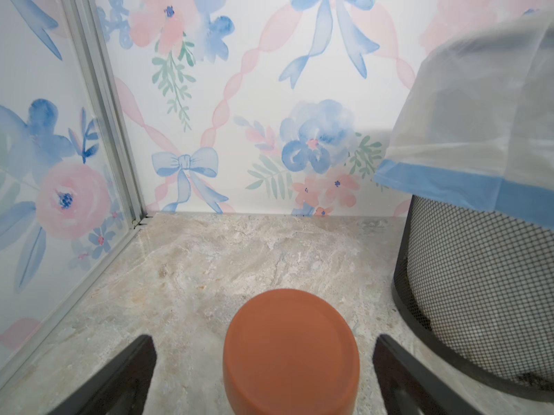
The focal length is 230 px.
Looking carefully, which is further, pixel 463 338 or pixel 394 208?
pixel 394 208

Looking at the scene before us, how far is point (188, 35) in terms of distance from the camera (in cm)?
39.6

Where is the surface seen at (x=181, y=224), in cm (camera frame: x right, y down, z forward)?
(-19.5, 3.3, 46.1)

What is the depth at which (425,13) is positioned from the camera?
0.395 meters

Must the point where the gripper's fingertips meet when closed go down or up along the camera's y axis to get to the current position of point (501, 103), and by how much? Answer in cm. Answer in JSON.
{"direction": "up", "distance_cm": 11.2}

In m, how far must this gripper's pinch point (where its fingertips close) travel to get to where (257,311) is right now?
0.067

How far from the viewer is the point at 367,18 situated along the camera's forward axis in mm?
397

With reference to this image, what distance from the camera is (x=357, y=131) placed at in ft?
1.552

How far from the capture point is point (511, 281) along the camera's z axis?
0.648 feet

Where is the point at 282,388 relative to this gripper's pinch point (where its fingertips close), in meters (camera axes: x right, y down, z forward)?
(0.007, 0.038, 0.028)

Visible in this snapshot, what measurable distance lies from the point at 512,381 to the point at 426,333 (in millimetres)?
69

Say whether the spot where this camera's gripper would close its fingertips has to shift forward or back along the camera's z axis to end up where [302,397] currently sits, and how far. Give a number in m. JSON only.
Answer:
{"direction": "forward", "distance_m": 0.025}

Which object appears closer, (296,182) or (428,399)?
(428,399)

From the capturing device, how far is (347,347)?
14.1 centimetres

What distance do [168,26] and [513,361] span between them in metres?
0.603

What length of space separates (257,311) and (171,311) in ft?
0.616

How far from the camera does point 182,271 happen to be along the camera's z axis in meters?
0.352

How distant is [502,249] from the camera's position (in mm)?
194

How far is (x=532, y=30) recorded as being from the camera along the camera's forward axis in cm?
13.6

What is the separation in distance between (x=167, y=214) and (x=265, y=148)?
24.6 cm

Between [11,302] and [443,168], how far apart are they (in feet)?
1.615

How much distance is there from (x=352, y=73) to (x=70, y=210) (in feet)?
1.739

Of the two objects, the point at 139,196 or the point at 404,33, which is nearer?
the point at 404,33

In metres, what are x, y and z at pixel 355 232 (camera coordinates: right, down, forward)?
(0.148, 0.046, 0.449)

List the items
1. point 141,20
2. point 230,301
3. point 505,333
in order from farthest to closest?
point 141,20 → point 230,301 → point 505,333

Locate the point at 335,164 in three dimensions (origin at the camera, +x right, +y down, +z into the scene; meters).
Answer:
(0.122, -0.083, 0.500)

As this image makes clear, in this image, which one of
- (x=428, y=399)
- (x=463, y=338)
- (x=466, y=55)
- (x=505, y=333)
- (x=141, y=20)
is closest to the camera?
(x=428, y=399)
